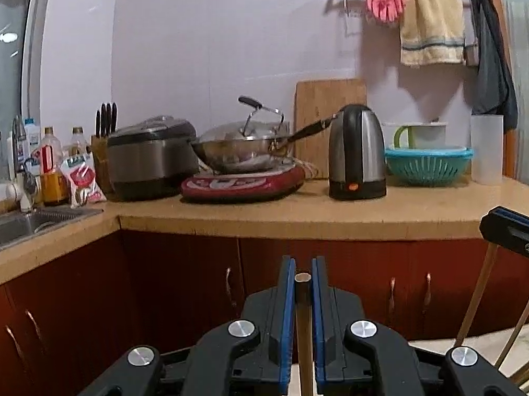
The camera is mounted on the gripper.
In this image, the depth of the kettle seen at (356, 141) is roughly 732 mm.
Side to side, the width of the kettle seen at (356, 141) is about 133 mm.
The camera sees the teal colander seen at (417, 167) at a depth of 854 mm.
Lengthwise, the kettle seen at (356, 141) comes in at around 223 mm.
